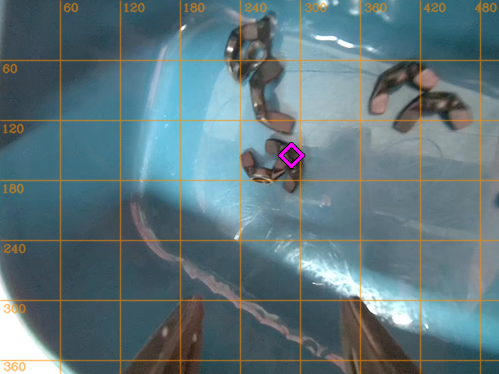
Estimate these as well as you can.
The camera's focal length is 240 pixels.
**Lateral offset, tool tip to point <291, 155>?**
right by 0.007 metres

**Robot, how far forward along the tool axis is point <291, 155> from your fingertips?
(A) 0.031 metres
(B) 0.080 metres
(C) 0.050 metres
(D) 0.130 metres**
(C)

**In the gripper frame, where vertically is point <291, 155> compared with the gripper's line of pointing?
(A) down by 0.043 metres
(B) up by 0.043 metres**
(B)

